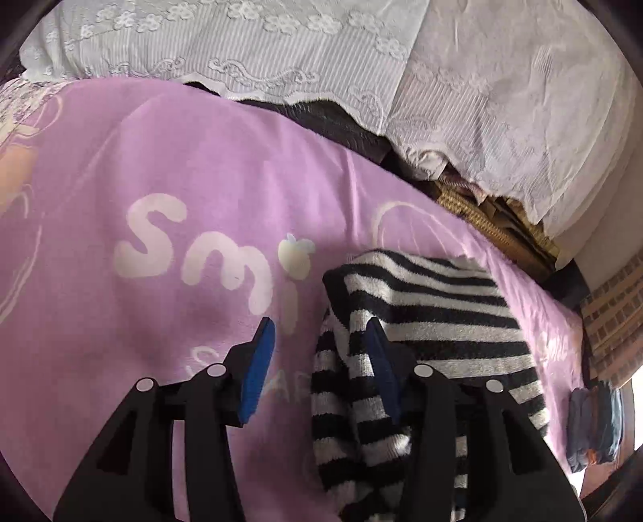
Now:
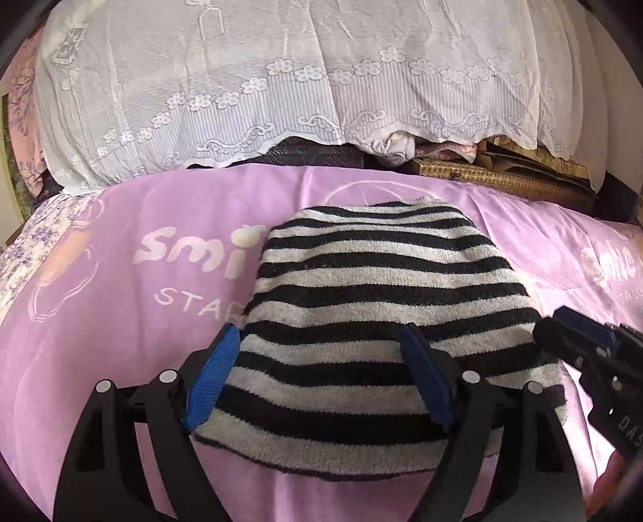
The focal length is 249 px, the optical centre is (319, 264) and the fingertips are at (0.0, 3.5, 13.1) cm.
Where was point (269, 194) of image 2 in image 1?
[314, 183]
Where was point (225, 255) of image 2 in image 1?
[275, 287]
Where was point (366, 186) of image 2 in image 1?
[412, 213]
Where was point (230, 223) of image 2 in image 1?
[271, 223]
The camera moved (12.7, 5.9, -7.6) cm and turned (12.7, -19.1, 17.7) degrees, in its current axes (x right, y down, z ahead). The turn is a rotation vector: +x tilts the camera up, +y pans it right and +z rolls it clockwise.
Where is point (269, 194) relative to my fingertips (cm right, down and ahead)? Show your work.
In image 1: (314, 183)
Lens distortion: small
With the camera's turn undone = (314, 183) rotated by (-12.7, 19.1, -17.7) degrees = (381, 231)
Shift in x = 381 − 269 = 112 px
Pixels from centre = 381 − 319 = 62 px
Depth = (focal length × move right − pixels from centre × move ahead) / shift = (249 × 12.7 − 62 × (-7.6)) / 112 = (3162.3 − (-471.2)) / 112 = 3633.5 / 112 = 32.4 cm
Right of the camera ≈ -6.8 cm
Down from the camera ≈ -9.4 cm
From the fingertips = (right, down, depth) − fingertips = (-6.8, -9.4, 32.4) − (0.0, 3.5, 13.1) = (-6.8, -12.9, 19.3) cm
If I closed now, would that point be between the fingertips? no
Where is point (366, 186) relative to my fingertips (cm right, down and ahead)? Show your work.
In image 1: (412, 213)
Lens distortion: small
With the camera's turn undone = (412, 213) rotated by (-12.7, 19.1, -17.7) degrees = (501, 220)
Shift in x = 501 − 366 = 135 px
Pixels from centre = 501 − 319 = 182 px
Depth = (focal length × move right − pixels from centre × move ahead) / shift = (249 × 12.7 − 182 × (-7.6)) / 135 = (3162.3 − (-1383.2)) / 135 = 4545.5 / 135 = 33.7 cm
Right of the camera ≈ 6.6 cm
Down from the camera ≈ -11.1 cm
From the fingertips = (right, down, depth) − fingertips = (6.6, -11.1, 33.7) − (0.0, 3.5, 13.1) = (6.6, -14.6, 20.6) cm
If I closed now, would that point be between the fingertips? no
